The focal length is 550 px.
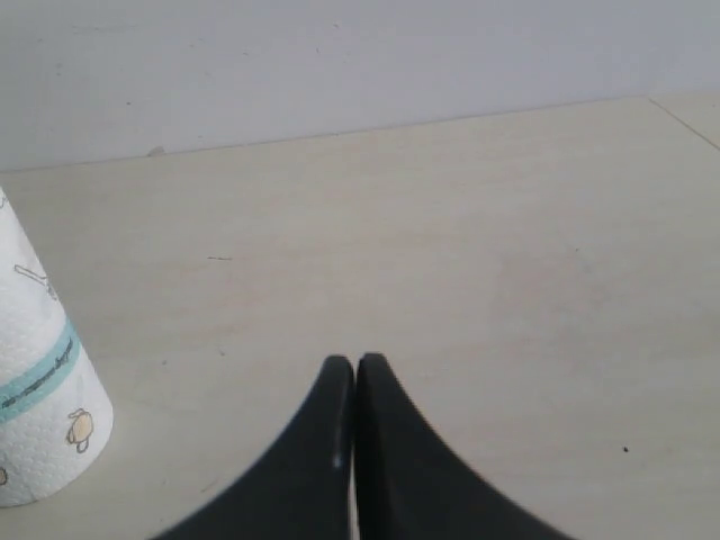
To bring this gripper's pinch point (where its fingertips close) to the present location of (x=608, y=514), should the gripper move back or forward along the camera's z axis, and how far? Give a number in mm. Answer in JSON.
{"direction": "forward", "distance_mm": 148}

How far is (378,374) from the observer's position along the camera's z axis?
0.353 feet

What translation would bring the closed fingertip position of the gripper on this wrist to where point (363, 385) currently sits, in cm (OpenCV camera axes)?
(0.2, -0.7, -1.9)

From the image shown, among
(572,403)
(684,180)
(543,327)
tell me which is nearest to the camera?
(572,403)

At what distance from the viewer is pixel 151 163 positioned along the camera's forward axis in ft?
2.17

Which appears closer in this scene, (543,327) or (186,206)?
(543,327)

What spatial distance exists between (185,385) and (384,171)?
314mm

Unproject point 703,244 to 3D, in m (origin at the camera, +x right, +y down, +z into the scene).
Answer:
(0.266, -0.002, 0.432)

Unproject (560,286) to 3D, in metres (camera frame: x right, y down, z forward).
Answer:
(0.148, 0.029, 0.408)

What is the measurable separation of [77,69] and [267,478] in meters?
0.66

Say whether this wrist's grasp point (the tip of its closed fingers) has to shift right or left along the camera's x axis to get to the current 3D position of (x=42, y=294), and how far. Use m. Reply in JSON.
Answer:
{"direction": "left", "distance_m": 0.160}

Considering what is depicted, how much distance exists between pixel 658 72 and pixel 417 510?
730mm

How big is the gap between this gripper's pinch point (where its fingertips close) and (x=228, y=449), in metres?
0.23

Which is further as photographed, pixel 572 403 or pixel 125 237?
pixel 125 237

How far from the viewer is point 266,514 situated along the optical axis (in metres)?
0.06

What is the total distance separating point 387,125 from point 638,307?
0.38 meters

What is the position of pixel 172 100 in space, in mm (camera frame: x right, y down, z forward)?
(-214, -168, 642)

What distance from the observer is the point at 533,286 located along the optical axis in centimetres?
41.1

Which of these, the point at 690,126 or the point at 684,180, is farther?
the point at 690,126

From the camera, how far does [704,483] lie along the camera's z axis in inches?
10.85

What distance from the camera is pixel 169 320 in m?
0.42

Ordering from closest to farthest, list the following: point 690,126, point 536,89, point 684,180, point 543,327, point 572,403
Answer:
point 572,403 → point 543,327 → point 684,180 → point 690,126 → point 536,89

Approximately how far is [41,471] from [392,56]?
51.3 centimetres

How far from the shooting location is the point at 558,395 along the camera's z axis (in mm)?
328

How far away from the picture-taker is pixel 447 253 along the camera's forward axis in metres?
0.45

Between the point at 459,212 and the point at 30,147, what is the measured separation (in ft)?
1.69

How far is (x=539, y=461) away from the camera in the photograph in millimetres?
294
